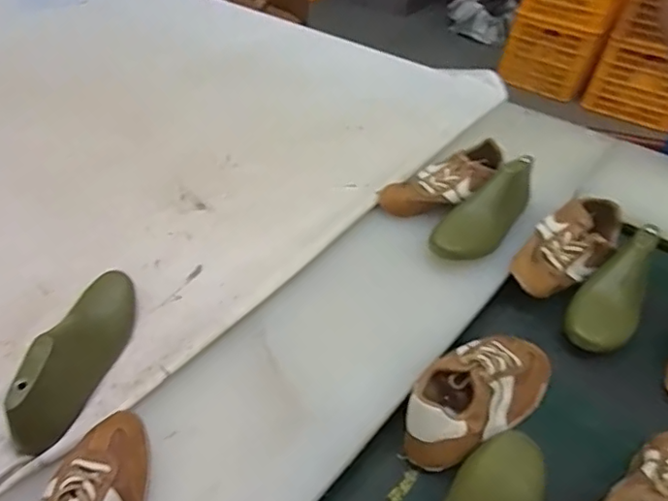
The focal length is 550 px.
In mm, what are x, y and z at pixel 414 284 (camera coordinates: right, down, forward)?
(112, 50, 849)

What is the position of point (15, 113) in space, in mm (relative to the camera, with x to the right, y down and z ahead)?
(-618, -266, 962)

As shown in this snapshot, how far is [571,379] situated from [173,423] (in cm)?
55.0

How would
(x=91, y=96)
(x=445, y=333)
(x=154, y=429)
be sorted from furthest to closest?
(x=91, y=96), (x=445, y=333), (x=154, y=429)

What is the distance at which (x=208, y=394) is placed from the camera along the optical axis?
0.666 metres

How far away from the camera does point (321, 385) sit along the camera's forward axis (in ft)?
2.277

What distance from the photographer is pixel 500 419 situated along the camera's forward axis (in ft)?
2.469

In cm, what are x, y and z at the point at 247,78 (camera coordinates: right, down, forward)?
(-23.7, -46.5, 144.4)

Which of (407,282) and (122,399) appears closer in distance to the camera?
(122,399)

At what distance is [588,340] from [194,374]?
21.85 inches

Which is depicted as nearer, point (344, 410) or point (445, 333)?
point (344, 410)

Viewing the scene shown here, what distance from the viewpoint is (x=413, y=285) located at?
0.848 m

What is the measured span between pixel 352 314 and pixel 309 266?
11.7 cm

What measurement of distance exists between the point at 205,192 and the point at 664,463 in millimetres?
738

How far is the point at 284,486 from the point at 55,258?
0.522 metres

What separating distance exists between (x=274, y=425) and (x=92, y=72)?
2.791ft

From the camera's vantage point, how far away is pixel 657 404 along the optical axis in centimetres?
82.6

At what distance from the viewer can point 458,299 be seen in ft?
2.794

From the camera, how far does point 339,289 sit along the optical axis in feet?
2.666

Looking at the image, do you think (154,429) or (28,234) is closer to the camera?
(154,429)

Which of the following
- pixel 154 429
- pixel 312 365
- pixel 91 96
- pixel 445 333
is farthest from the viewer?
pixel 91 96

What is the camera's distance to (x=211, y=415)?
2.135ft

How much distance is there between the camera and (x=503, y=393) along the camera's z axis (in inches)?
29.88
